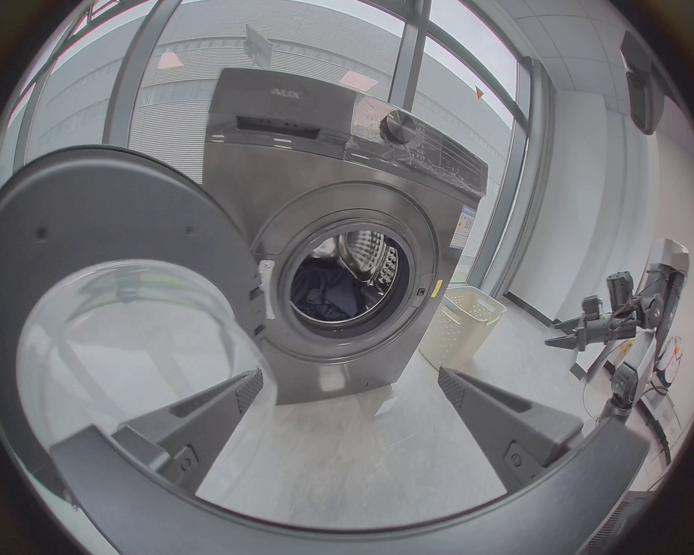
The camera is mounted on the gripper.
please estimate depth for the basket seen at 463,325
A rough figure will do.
680 millimeters
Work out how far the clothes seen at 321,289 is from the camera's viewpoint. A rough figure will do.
571 millimeters
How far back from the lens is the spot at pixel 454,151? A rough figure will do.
309 millimeters
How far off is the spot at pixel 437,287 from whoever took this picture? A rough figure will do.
483 millimeters
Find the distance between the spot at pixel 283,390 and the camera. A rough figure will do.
498 millimeters
